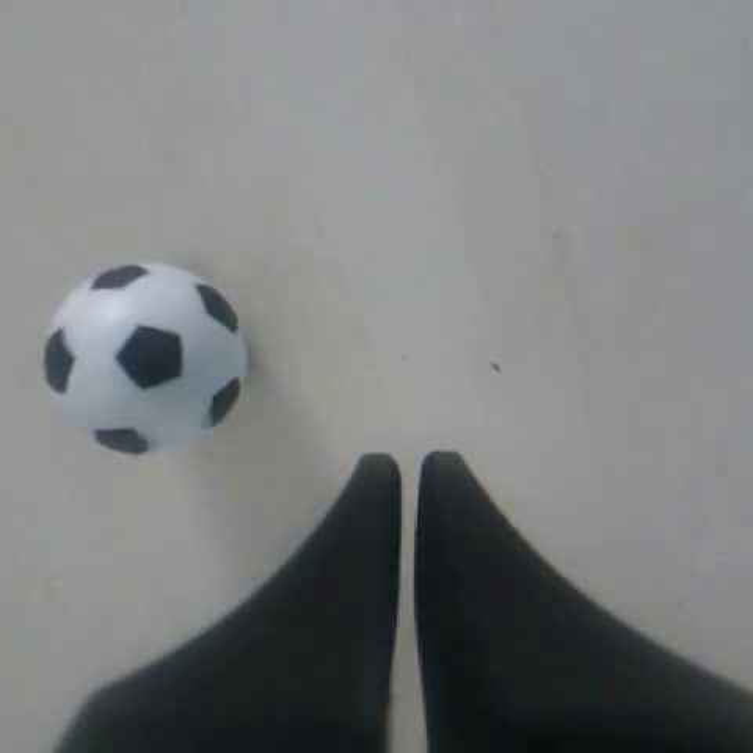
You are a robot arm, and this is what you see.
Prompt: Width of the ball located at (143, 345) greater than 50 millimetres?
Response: no

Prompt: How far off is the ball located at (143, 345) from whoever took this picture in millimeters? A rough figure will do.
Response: about 131 millimetres

